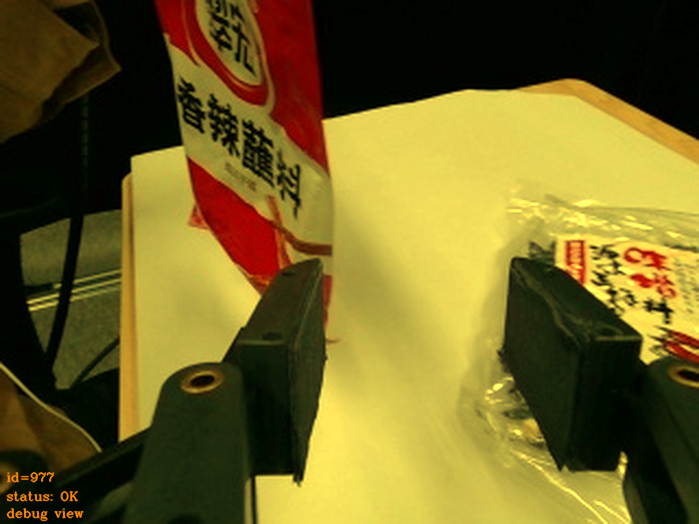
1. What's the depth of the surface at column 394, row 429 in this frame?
About 25.8 cm.
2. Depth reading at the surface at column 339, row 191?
43.3 cm or so.
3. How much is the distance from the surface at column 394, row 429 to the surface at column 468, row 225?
I get 18.9 cm.
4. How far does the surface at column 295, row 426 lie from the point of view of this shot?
Estimated at 7.5 cm.
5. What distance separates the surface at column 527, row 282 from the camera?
Somewhere near 8.9 cm.
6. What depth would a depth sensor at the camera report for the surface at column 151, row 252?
It's about 38.6 cm away.
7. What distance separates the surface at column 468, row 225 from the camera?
About 38.3 cm.
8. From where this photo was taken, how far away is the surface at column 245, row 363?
Around 7.3 cm.
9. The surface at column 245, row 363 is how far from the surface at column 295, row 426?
Somewhere around 1.3 cm.
